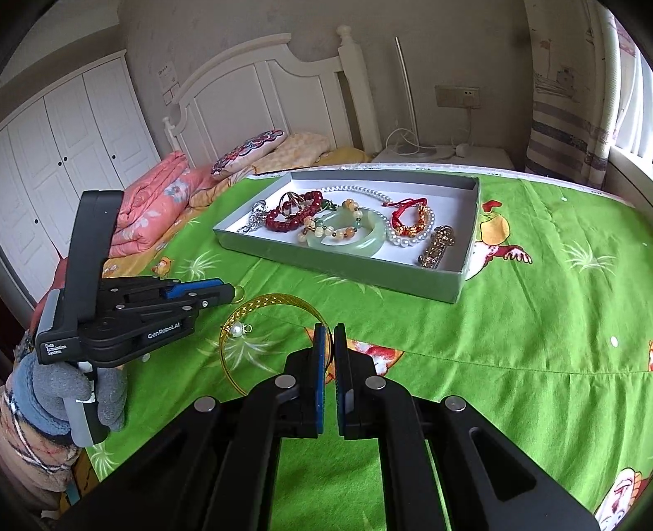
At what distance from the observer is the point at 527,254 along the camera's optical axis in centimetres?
18.1

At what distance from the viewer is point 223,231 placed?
0.29 meters

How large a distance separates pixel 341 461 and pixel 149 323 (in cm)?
13.8

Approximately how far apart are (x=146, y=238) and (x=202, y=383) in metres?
0.99

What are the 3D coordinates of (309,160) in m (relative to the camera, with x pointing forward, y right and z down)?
(0.957, -0.069, -0.417)

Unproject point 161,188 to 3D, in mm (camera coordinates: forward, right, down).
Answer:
(965, -767, -360)

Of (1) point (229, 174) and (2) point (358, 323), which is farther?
(1) point (229, 174)

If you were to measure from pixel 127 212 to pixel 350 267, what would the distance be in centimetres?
109.4

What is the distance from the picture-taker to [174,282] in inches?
8.07

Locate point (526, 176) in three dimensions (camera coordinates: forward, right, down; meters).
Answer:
(0.288, 0.311, -0.141)

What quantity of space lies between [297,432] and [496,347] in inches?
5.45

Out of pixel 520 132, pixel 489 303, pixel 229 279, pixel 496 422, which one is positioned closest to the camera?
pixel 496 422

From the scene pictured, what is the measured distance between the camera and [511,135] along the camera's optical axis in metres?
0.69

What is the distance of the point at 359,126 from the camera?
948mm

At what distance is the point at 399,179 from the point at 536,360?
0.26 m

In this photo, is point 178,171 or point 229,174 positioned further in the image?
point 178,171

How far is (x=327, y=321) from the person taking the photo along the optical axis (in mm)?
192

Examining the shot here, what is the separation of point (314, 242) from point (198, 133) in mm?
1667

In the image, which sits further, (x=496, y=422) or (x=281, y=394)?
(x=496, y=422)

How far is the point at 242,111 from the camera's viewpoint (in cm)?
114.5

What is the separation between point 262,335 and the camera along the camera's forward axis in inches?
7.71

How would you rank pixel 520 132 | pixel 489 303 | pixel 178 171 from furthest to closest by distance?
pixel 178 171
pixel 520 132
pixel 489 303

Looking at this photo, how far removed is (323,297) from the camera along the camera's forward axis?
21.2cm
